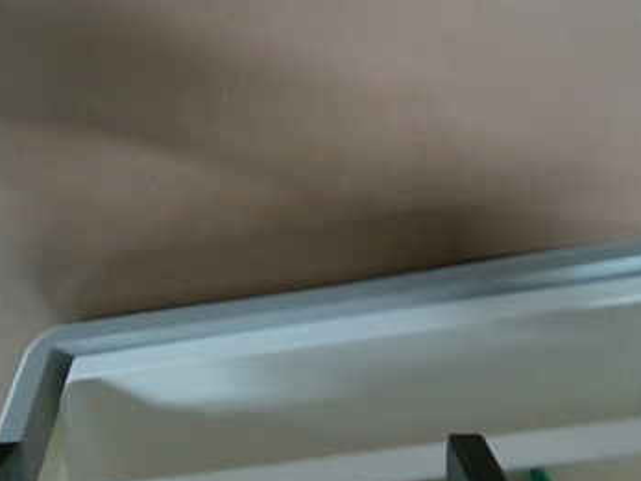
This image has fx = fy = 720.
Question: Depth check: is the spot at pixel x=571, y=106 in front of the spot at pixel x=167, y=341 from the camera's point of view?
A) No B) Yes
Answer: B

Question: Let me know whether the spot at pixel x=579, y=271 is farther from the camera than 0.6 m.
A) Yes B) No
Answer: B

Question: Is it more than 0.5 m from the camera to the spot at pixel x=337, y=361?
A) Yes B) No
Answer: B

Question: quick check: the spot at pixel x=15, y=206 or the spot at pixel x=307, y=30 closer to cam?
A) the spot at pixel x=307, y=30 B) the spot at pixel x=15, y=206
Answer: A

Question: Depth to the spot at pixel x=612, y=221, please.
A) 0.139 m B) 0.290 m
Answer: B

